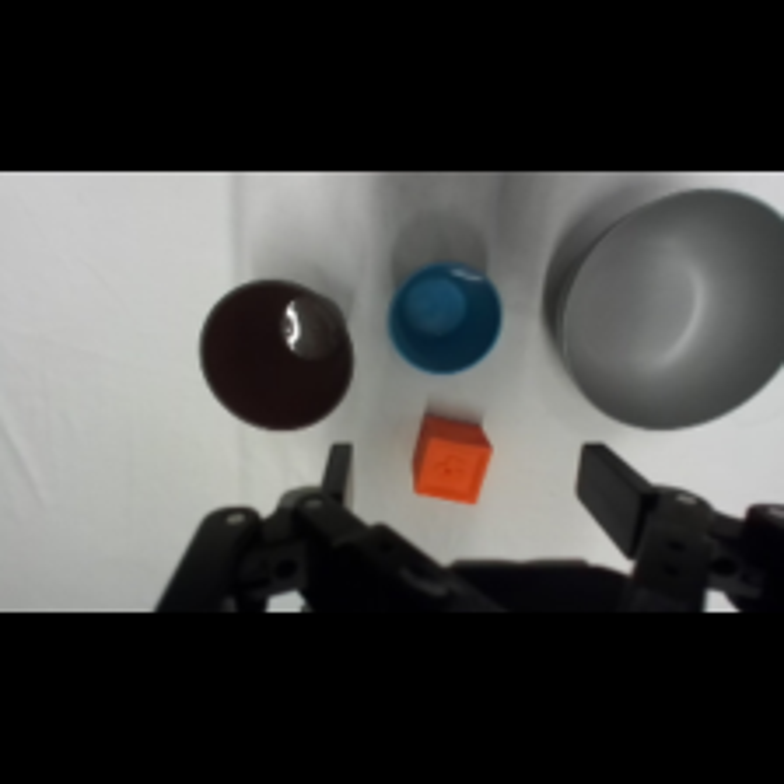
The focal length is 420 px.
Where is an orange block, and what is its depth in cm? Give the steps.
Pixel: (453, 460)
Edges: (418, 454), (487, 467)
Span in pixels = sqrt((487 - 418)**2 + (467 - 454)**2) = 70 px
True span ~ 5.8 cm
Distance from the camera = focal length * true span / span in pixels = 420 * 5.8 / 70 = 34.8 cm
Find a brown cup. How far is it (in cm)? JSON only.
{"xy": [278, 355], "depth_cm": 35.4}
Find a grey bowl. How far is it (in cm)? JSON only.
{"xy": [673, 320], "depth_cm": 35.8}
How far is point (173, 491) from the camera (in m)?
0.421
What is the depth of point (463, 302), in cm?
36.1
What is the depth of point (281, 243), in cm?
35.1
